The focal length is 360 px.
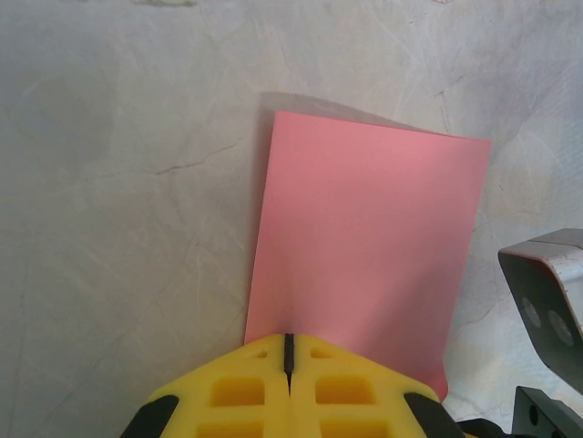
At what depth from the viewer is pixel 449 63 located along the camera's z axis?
10.4 centimetres

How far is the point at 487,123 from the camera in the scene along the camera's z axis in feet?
0.410

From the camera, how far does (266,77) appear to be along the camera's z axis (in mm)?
72

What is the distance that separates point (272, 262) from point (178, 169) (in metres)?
0.032

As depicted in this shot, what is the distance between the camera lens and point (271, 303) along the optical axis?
8.8cm

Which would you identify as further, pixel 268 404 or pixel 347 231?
pixel 347 231

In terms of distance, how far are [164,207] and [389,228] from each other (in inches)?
2.67

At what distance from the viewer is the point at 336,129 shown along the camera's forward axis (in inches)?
3.39

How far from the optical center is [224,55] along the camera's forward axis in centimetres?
6.6

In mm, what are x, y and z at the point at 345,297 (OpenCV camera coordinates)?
(17, 22, 104)

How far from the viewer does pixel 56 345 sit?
0.204 feet

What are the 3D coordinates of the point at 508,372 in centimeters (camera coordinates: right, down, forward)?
(13.0, 8.9, 20.7)

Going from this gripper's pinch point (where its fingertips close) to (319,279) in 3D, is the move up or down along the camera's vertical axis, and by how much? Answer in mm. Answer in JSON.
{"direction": "up", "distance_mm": 19}

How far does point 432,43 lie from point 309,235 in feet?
0.208

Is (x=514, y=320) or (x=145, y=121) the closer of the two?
(x=145, y=121)

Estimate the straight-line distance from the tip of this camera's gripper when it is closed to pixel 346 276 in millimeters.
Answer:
27

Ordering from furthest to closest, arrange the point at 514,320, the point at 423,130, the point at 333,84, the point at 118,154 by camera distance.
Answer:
the point at 514,320
the point at 423,130
the point at 333,84
the point at 118,154

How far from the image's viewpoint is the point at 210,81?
0.066 metres

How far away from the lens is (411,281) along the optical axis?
0.122 m

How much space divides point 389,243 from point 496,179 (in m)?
0.062

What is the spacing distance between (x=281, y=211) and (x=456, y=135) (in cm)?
7.0

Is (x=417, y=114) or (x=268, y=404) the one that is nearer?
(x=268, y=404)

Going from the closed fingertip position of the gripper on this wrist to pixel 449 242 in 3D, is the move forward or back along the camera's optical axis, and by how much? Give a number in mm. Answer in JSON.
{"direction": "forward", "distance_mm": 38}

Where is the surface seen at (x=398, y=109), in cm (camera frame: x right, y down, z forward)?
(3.0, -3.0, 9.7)

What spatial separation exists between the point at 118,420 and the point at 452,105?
12.1 cm

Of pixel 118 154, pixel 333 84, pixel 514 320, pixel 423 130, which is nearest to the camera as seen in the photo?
pixel 118 154

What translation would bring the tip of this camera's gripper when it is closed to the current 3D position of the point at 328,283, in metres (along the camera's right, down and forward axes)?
(0.011, -0.018, 0.006)
